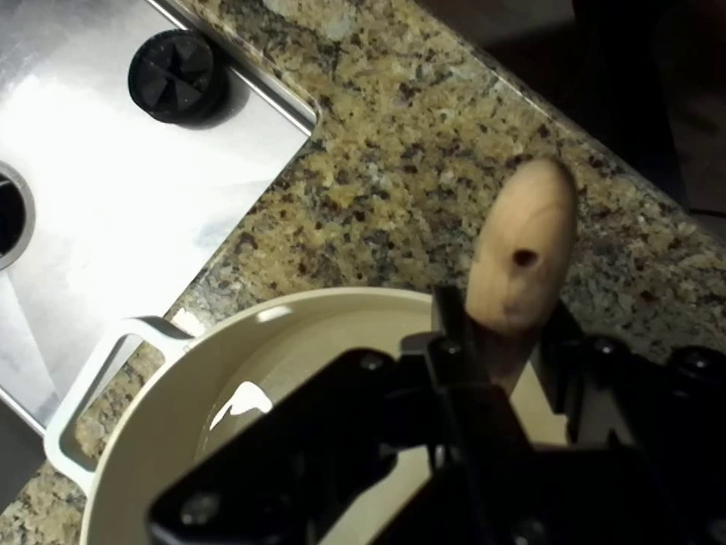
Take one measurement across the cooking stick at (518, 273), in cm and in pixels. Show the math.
Actual size ≈ 2.3 cm
Endpoints: (473, 258), (561, 288)
Apparent size = √((561 - 473)² + (288 - 258)²) = 93 px
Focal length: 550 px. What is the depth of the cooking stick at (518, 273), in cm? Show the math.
Distance = focal length · actual size / apparent size = 550 · 2.3 / 93 = 13.6 cm
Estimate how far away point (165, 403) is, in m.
0.254
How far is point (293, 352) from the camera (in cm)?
31.1
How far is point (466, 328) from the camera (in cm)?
14.8
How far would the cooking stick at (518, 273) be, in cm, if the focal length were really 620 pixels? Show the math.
Distance = focal length · actual size / apparent size = 620 · 2.3 / 93 = 15.3 cm
